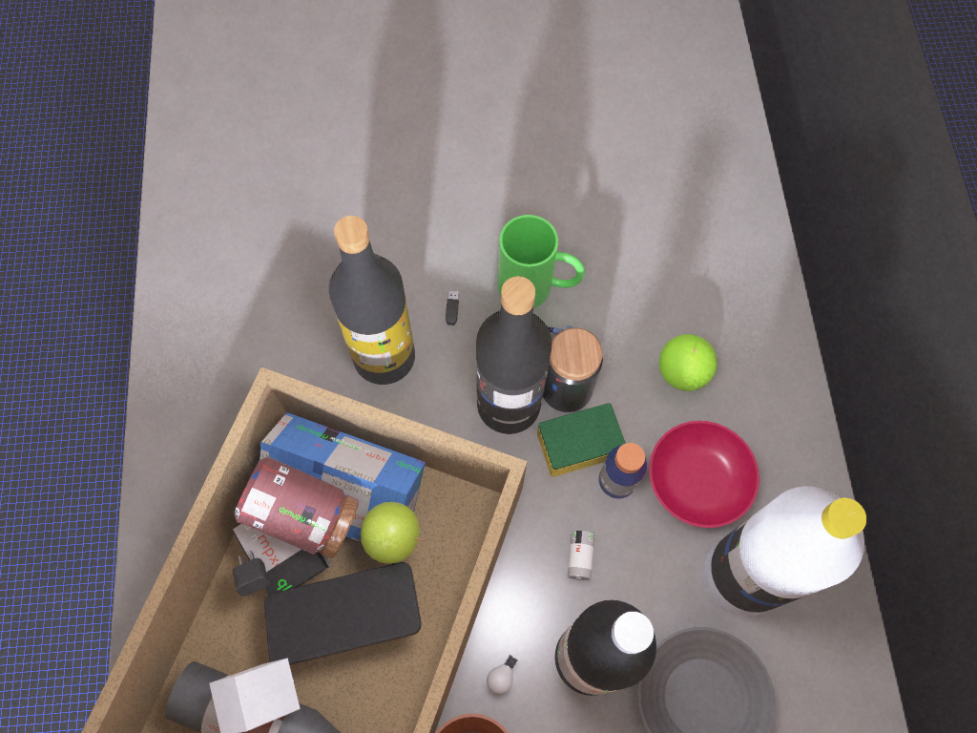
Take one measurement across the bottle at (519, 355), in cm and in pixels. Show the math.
Physical span ~ 7.2 cm
Endpoints: (476, 355), (550, 355)
Span in pixels = 550 - 476 = 74 px
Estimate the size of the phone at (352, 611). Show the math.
Physical span ~ 15.4 cm
Endpoints: (266, 632), (416, 596)
Span in pixels = sqrt((416 - 266)**2 + (632 - 596)**2) = 154 px
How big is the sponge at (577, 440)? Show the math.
Physical span ~ 9.2 cm
Endpoints: (542, 450), (620, 428)
Span in pixels = sqrt((620 - 542)**2 + (450 - 428)**2) = 81 px
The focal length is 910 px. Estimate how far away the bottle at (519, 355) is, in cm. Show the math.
Distance = focal length * physical span / span in pixels = 910 * 7.2 / 74 = 88.5 cm
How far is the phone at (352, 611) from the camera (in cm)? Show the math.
Distance = focal length * physical span / span in pixels = 910 * 15.4 / 154 = 91.0 cm
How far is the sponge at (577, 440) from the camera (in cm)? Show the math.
Distance = focal length * physical span / span in pixels = 910 * 9.2 / 81 = 103.4 cm
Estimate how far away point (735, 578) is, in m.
0.895
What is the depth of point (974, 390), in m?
0.956
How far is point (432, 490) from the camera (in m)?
1.037
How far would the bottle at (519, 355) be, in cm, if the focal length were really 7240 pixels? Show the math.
Distance = focal length * physical span / span in pixels = 7240 * 7.2 / 74 = 704.4 cm
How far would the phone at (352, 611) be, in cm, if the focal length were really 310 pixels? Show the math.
Distance = focal length * physical span / span in pixels = 310 * 15.4 / 154 = 31.0 cm
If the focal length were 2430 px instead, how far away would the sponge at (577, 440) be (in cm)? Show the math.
Distance = focal length * physical span / span in pixels = 2430 * 9.2 / 81 = 276.0 cm
